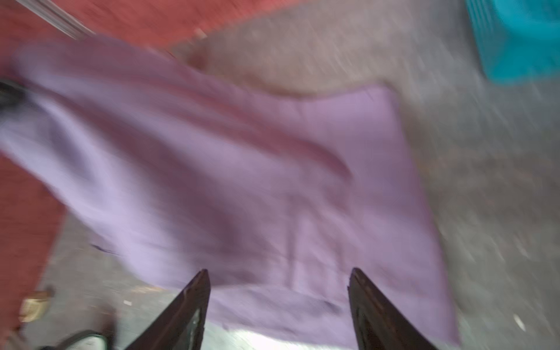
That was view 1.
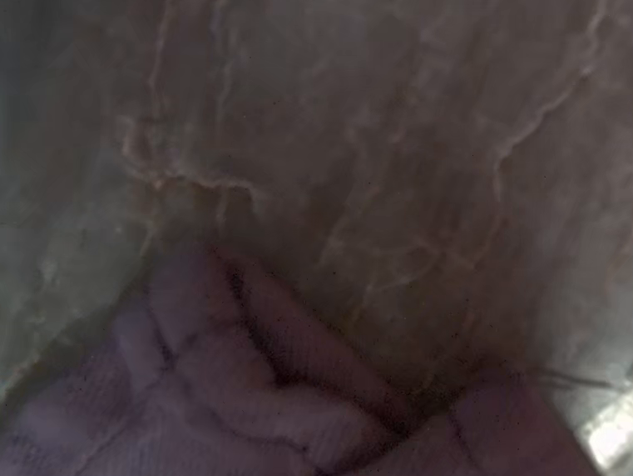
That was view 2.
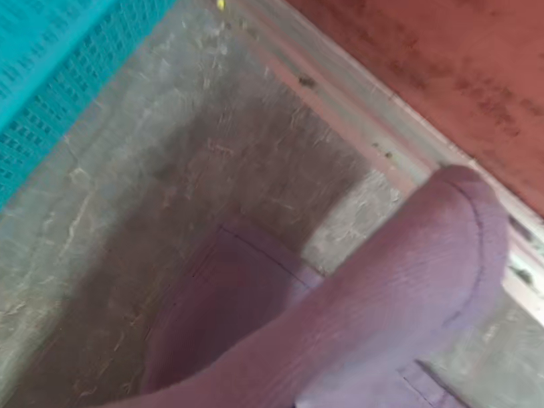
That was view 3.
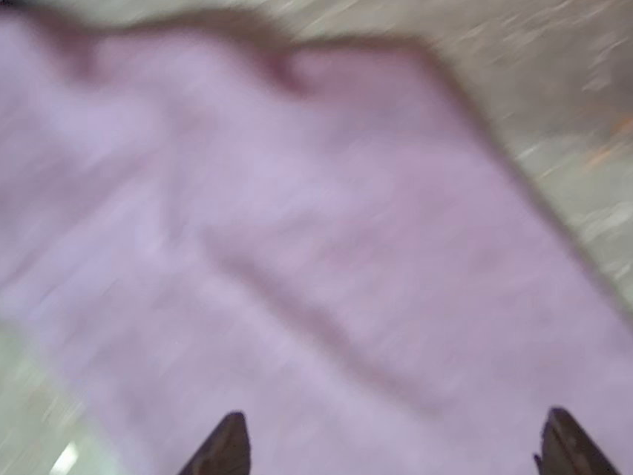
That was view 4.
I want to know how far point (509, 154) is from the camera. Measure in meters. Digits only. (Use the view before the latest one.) 0.356
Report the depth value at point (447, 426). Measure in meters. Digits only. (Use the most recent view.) 0.220
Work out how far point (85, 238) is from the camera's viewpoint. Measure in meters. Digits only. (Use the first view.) 0.449
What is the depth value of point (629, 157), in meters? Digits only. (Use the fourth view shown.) 0.190
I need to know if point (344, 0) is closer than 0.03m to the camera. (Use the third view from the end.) No
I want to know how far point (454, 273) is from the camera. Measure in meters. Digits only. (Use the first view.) 0.189
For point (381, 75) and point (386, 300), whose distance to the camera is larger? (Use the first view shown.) point (381, 75)
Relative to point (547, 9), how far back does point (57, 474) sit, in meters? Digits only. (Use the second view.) 0.029
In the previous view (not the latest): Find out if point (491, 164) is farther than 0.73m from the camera No
